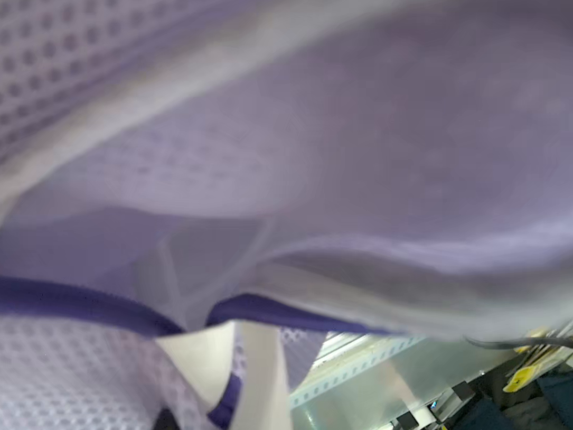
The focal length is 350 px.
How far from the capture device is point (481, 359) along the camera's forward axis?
0.67 metres

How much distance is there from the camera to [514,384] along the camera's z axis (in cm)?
73.5

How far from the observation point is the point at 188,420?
0.08 meters

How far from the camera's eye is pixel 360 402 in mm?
492

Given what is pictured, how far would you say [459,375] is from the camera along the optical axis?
2.258ft

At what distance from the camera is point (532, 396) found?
1006 mm

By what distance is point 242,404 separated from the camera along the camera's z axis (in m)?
0.08

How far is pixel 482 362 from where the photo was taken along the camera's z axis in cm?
67.9
